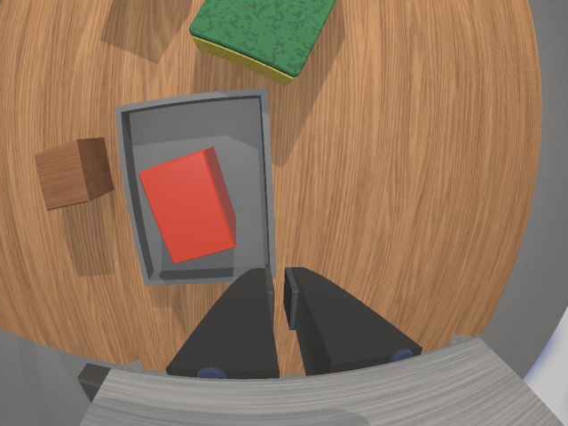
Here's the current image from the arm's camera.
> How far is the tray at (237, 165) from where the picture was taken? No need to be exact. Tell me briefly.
Looking through the camera, the tray at (237, 165) is about 0.17 metres away.
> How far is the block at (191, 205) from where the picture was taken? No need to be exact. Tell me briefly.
Looking through the camera, the block at (191, 205) is about 0.12 metres away.
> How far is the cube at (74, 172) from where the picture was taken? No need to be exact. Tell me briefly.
Looking through the camera, the cube at (74, 172) is about 0.12 metres away.
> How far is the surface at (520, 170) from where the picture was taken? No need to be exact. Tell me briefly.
Looking through the camera, the surface at (520, 170) is about 0.23 metres away.
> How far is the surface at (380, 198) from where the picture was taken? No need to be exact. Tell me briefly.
Looking through the camera, the surface at (380, 198) is about 0.20 metres away.
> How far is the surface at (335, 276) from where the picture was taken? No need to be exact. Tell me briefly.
Looking through the camera, the surface at (335, 276) is about 0.21 metres away.
